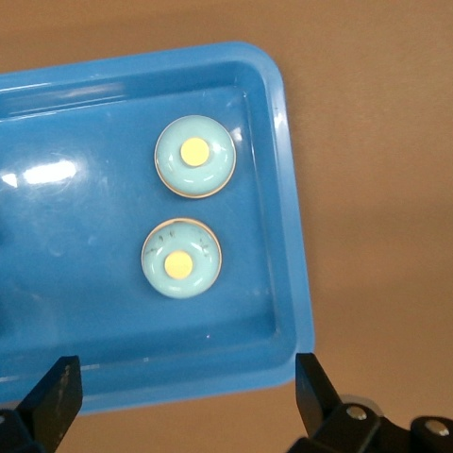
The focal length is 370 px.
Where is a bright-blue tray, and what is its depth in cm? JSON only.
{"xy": [45, 150], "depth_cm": 29.6}
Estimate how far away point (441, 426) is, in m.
0.095
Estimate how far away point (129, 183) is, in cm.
29.9
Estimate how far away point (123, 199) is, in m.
0.300
